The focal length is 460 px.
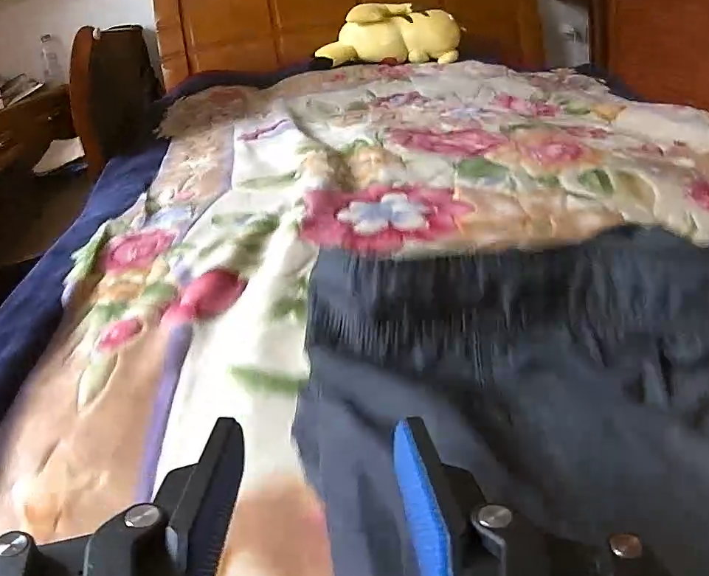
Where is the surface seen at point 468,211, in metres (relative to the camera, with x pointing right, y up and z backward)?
(0.126, 0.086, -0.492)

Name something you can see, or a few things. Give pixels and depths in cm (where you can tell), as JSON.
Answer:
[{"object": "wooden headboard", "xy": [346, 2]}, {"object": "floral blanket", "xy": [257, 268], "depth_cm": 43.6}]

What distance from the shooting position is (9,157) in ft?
3.293

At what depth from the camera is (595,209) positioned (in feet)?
1.573

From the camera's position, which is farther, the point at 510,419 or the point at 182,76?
the point at 182,76

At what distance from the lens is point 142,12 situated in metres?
1.306

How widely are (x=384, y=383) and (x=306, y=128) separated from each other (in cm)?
74.8

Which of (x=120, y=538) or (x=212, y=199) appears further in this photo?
(x=212, y=199)

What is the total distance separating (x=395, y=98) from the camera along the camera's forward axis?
40.37 inches

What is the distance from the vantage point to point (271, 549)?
198 mm

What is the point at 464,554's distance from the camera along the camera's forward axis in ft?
0.223

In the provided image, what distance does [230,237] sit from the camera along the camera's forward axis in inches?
19.63

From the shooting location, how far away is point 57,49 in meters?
1.282

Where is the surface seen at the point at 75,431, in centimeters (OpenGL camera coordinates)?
(-19.7, -10.0, -27.0)

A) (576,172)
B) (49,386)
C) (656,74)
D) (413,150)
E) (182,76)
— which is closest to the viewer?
(49,386)

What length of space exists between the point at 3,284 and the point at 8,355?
0.610 meters

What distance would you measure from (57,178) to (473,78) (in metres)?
1.169

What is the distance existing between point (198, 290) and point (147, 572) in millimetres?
363
